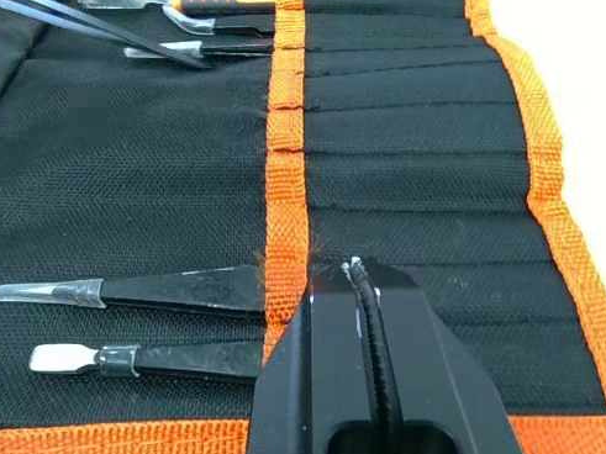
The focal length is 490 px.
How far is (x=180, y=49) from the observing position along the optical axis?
0.532ft

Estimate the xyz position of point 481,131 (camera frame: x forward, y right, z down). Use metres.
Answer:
(0.133, 0.049, -0.026)

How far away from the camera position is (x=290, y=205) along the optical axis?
0.397 feet

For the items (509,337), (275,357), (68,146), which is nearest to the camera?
(275,357)

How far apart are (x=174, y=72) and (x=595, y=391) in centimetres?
15.0

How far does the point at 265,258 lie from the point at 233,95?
0.066 metres

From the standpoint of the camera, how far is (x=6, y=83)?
159 millimetres

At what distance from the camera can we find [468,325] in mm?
104

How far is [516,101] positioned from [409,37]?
0.050m

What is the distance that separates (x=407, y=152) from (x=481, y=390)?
0.079 meters

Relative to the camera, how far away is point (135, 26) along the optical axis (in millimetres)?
176

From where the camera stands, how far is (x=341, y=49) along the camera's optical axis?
0.168 metres

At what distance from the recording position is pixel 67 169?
0.131 meters

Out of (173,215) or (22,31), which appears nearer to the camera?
(173,215)

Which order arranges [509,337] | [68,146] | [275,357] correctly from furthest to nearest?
[68,146]
[509,337]
[275,357]

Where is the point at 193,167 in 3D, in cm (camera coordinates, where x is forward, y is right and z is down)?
(13.1, -3.0, -1.6)

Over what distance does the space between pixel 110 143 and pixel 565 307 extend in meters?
0.125

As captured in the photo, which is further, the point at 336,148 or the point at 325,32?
the point at 325,32

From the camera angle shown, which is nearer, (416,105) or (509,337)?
(509,337)

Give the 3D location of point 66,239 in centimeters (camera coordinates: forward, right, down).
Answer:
(12.0, -5.9, 0.3)

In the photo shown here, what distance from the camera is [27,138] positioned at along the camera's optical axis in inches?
5.62

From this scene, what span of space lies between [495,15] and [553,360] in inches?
5.40

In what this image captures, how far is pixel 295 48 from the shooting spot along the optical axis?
0.169 meters
